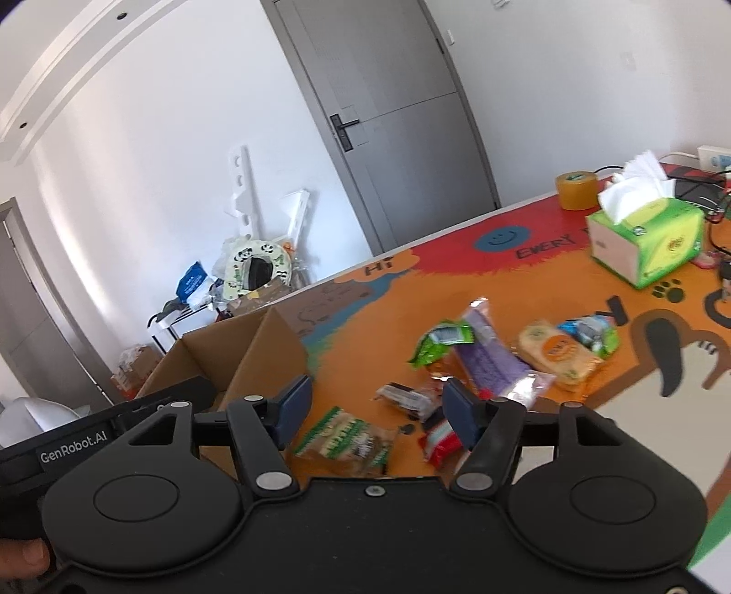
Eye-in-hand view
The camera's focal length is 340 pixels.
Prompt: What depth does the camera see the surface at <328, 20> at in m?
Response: It's roughly 1.44 m from the lens.

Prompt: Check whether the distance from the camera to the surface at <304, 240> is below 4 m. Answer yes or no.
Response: yes

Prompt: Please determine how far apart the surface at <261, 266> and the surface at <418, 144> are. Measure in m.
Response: It comes to 1.13 m.

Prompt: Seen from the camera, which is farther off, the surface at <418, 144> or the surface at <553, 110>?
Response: The surface at <418, 144> is farther.

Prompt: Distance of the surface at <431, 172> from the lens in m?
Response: Looks like 1.91 m.

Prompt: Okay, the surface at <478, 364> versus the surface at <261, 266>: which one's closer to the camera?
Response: The closer one is the surface at <478, 364>.

